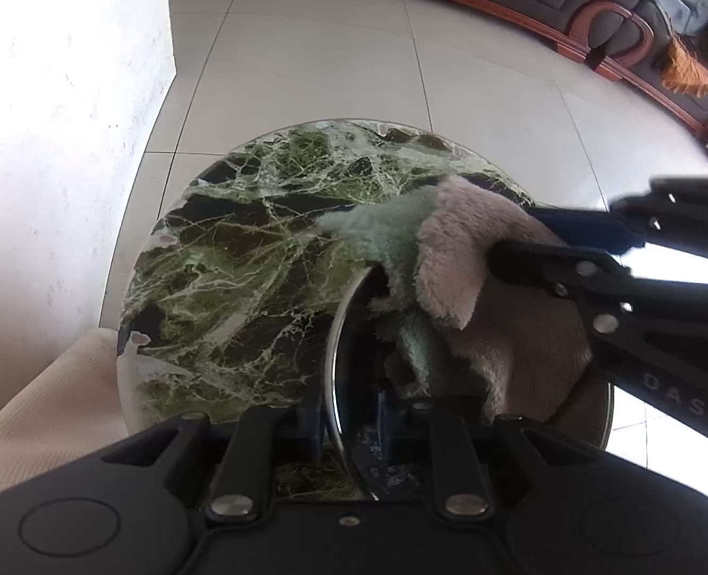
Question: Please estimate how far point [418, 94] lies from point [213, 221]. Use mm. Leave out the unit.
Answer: 960

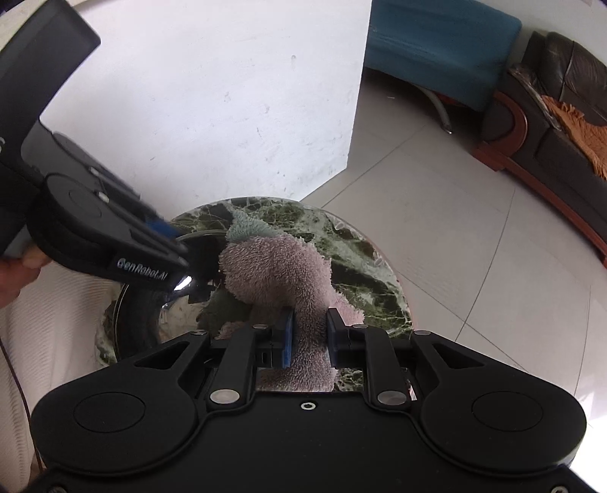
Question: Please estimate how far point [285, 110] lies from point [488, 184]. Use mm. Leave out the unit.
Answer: 1020

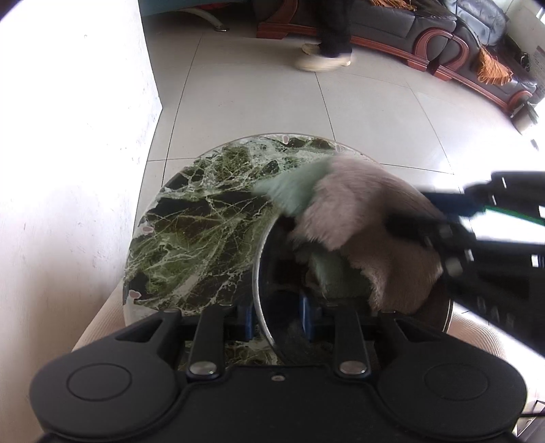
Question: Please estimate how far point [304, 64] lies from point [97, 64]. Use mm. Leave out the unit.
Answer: 967

